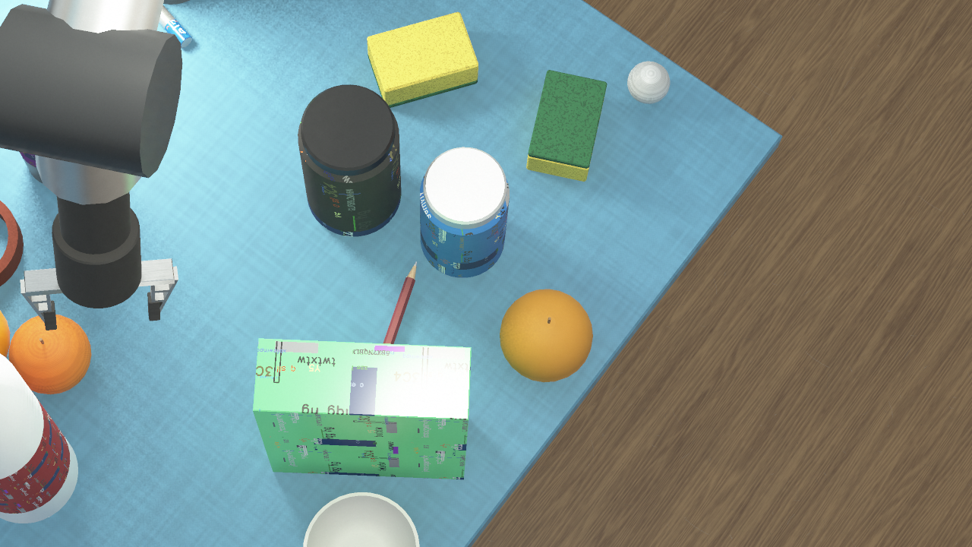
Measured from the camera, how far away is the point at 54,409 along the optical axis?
1.637 metres

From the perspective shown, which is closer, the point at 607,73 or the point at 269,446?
the point at 269,446

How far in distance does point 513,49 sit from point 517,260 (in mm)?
214

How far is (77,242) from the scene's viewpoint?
122.6 centimetres

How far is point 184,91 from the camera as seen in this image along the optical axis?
1744 mm

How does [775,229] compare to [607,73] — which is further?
[775,229]

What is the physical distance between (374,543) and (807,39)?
137.2 centimetres

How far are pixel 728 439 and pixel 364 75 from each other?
962 mm

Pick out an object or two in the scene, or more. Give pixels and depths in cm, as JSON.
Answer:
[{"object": "box", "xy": [363, 408], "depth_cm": 143.8}, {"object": "jar", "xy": [351, 159], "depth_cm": 155.9}]

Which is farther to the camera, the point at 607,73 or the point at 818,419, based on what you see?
the point at 818,419

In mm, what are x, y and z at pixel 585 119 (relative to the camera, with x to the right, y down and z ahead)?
(92, -141, 1705)

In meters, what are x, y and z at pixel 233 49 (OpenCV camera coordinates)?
(-0.239, -0.212, 1.760)

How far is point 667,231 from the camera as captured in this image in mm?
1711

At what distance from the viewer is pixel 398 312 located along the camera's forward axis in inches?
65.65

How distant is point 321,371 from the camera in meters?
1.447

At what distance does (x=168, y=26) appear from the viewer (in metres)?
1.751

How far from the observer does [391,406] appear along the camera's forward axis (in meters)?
1.440

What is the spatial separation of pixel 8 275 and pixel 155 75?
62.8 cm
